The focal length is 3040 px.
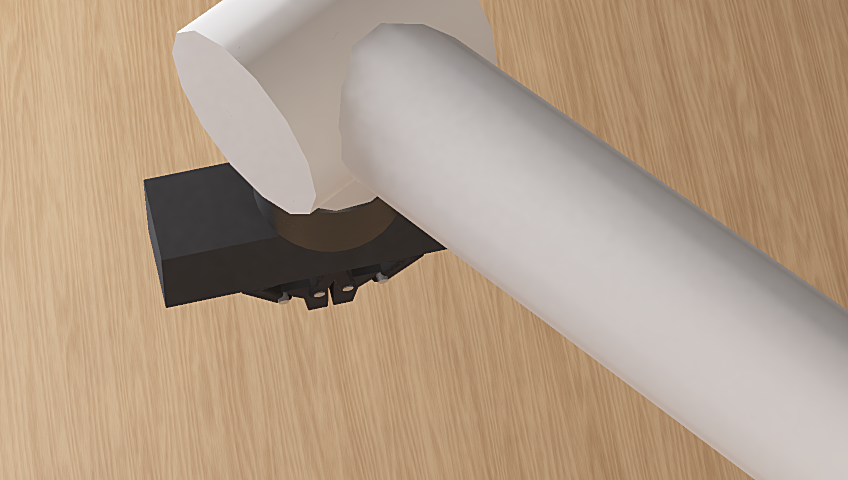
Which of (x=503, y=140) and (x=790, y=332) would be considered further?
(x=503, y=140)

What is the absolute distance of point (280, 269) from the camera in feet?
3.96

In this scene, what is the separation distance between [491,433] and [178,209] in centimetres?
52.2

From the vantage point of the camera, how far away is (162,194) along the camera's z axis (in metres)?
1.18

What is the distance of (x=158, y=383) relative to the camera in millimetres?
1682

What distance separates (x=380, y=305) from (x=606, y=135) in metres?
0.17

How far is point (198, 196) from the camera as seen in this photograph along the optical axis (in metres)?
1.18

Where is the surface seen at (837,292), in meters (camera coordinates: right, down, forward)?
(0.234, 0.030, 1.716)

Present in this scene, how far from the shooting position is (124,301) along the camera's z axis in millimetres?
1708

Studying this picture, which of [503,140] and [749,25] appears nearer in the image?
[503,140]

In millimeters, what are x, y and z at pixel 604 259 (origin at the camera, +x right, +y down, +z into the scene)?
(58, 6, 969)

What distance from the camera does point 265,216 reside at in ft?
3.84

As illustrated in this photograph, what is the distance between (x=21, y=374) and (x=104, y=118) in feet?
0.57

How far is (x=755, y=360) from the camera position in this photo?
3.066 ft

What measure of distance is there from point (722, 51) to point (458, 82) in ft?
2.62

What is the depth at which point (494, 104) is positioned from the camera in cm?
101.2

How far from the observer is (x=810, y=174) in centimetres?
175.6

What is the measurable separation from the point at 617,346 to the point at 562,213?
47 millimetres

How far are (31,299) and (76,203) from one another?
0.220ft

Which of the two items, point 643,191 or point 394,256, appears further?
point 394,256

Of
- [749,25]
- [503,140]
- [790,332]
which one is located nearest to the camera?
[790,332]

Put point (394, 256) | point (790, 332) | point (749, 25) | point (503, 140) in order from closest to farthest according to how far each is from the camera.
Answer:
point (790, 332) → point (503, 140) → point (394, 256) → point (749, 25)

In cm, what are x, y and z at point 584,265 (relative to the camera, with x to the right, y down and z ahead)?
(5.1, 0.8, 97.2)
